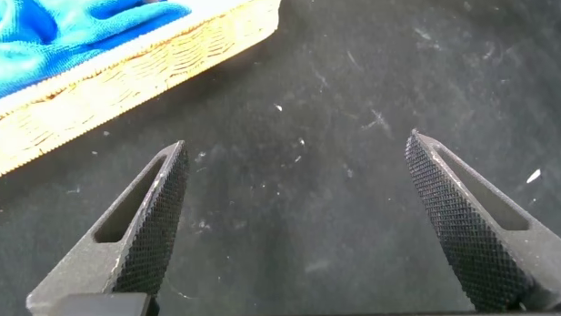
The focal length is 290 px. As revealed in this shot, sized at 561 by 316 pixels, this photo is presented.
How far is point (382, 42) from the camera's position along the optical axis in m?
0.31

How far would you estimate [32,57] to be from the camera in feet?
0.50

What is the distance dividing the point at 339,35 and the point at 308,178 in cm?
15.6

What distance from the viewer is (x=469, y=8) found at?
35.4 centimetres

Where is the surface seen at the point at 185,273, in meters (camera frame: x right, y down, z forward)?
(-0.070, 0.085, 0.213)

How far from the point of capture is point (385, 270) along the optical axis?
0.24 m

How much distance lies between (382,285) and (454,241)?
0.540ft

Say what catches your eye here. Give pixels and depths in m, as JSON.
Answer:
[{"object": "blue towel", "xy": [43, 31], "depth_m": 0.162}]

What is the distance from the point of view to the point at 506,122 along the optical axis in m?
0.31

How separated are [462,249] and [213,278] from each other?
176mm

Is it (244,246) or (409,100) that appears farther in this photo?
(409,100)

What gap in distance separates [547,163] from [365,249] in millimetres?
227

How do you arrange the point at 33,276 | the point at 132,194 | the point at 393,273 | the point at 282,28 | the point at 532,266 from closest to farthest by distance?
the point at 532,266 < the point at 132,194 < the point at 33,276 < the point at 393,273 < the point at 282,28

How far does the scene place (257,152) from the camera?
248 mm

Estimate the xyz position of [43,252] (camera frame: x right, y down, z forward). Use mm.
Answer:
(-167, 66, 200)

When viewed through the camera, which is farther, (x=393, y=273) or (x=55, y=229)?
(x=393, y=273)

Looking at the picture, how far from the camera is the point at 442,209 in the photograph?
0.10 meters

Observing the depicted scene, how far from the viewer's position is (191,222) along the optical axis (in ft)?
0.73
